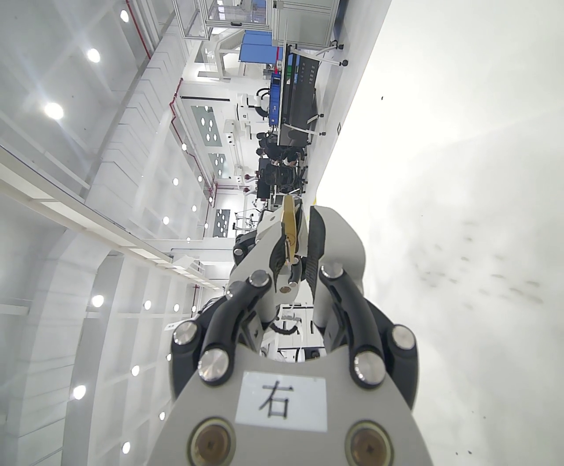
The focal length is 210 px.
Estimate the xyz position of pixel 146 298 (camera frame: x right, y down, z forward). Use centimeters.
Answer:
(-289.0, 159.5, 423.1)

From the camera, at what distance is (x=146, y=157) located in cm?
359.8

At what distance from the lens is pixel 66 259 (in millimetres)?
2513

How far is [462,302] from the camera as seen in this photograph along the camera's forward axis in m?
0.171

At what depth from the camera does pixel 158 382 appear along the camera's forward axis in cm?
442.1

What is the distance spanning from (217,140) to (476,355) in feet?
20.612

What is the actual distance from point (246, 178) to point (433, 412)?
20.526 feet

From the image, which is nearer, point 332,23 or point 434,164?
point 434,164

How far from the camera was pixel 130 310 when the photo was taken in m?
3.774

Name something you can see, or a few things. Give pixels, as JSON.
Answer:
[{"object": "flat brass key", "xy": [289, 225]}]

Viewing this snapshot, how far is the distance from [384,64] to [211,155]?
6.363 metres

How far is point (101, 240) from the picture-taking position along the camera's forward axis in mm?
3046

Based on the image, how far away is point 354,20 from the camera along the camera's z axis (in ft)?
6.734

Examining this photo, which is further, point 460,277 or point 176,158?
point 176,158

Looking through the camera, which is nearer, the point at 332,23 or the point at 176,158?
the point at 332,23

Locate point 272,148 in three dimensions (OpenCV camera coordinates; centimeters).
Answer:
(-27.4, -163.0, 463.5)

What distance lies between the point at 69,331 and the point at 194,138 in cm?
472.3

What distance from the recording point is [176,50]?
3.912 m
